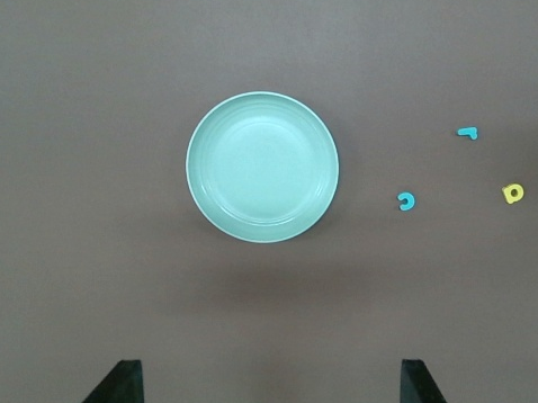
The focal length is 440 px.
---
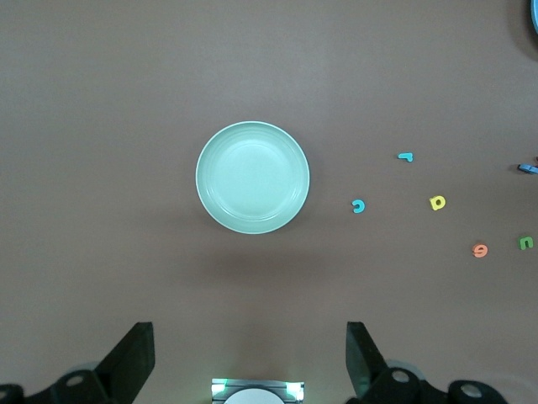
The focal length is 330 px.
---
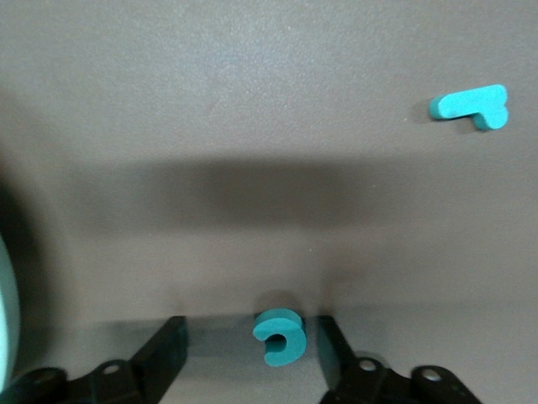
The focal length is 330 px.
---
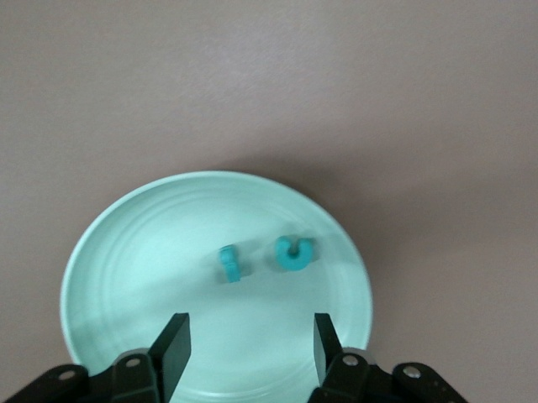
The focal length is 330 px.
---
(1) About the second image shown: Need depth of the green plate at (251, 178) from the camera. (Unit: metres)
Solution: About 0.586 meters from the camera.
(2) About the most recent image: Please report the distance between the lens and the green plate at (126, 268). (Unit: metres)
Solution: Close to 0.218 meters.
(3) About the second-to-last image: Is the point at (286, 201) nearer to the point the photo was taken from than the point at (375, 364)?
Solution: No
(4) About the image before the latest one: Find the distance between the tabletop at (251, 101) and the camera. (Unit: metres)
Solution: It's 0.125 meters away.
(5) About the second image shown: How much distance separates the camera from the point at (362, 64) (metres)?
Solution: The depth is 0.553 meters.
